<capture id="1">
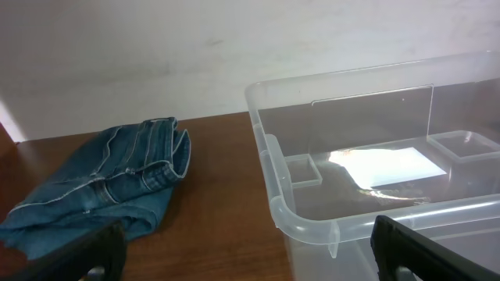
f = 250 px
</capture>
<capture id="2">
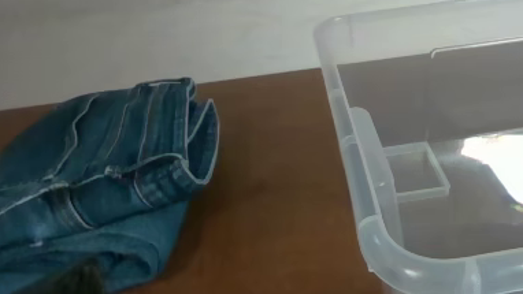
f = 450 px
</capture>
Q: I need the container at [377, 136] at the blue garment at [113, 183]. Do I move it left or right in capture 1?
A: left
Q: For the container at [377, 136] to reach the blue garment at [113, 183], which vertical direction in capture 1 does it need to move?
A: down
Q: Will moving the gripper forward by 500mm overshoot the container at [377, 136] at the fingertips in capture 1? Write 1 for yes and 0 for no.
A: 1
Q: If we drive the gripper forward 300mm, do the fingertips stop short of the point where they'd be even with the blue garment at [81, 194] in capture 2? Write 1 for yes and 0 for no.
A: 0
